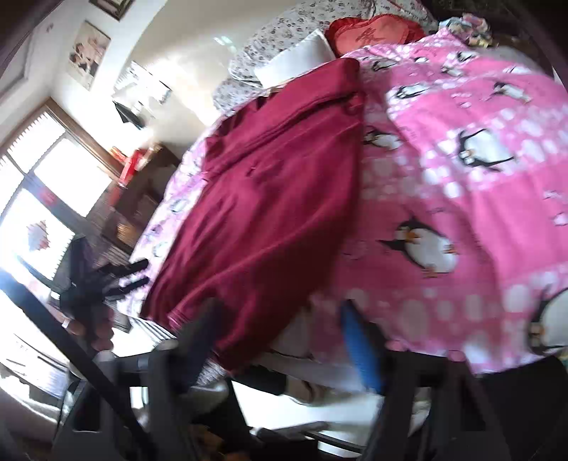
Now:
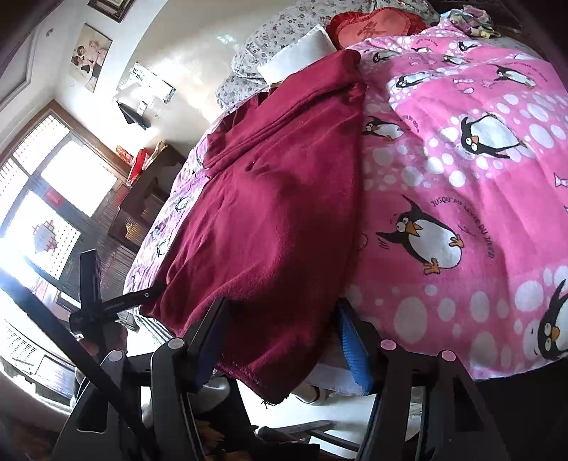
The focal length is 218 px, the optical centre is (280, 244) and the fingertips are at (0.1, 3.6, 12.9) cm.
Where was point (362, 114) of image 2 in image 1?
[362, 123]
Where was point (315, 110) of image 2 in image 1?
[315, 118]
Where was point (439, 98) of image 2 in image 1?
[437, 112]
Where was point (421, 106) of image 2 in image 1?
[420, 118]
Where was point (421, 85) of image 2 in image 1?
[420, 97]
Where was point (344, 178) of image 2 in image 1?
[343, 187]
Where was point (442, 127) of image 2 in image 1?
[439, 140]
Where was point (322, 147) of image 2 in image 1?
[322, 156]
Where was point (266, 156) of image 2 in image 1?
[266, 163]
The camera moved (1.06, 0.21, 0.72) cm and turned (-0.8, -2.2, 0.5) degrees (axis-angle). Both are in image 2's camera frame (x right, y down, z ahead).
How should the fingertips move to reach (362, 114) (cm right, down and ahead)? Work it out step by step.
In image 1: (362, 123)
Lens distortion: too large to triangulate
Depth ≈ 21.2 cm
Right of the camera ≈ 9.8 cm
Down from the camera ≈ -15.5 cm
From the fingertips = (right, down, depth) - fingertips = (9.8, -15.5, 21.2) - (0.1, 3.6, 12.9) = (9.7, -19.1, 8.3) cm
If I closed now, would that point be between the fingertips? no
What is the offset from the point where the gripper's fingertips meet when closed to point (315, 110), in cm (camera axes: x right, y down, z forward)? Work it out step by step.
In image 1: (315, 118)
Lens distortion: too large to triangulate
Depth ≈ 25.0 cm
Right of the camera ≈ 4.7 cm
Down from the camera ≈ -17.9 cm
From the fingertips = (right, down, depth) - fingertips = (4.7, -17.9, 25.0) - (0.1, 3.6, 12.9) = (4.6, -21.5, 12.1) cm
If I closed now, would that point be between the fingertips? no
